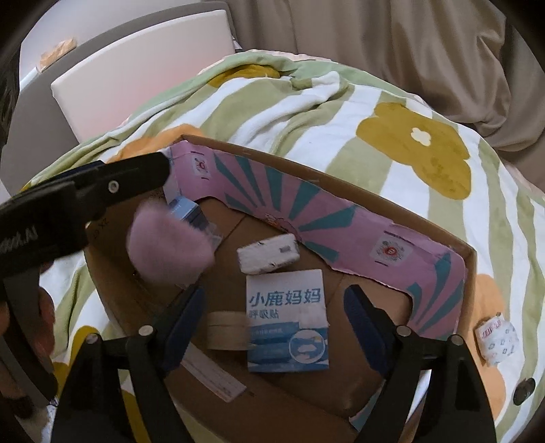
| sensor-to-tan jar seen at column 227, row 331 distance | 15.7 centimeters |
| the green striped blanket seen at column 341, row 112 z-depth | 36.6 centimeters |
| the surface at column 250, row 62/the little blue box seen at column 186, row 211 farther from lens | the surface at column 250, row 62 |
| the small white pack seen at column 269, row 254 depth (from camera) | 16.2 centimeters |
| Euclidean the small white pack seen at column 269, row 254–the green striped blanket seen at column 341, row 112 | 36.3 centimeters |
| distance from camera to the surface at column 152, row 302 | 17.5 centimeters |
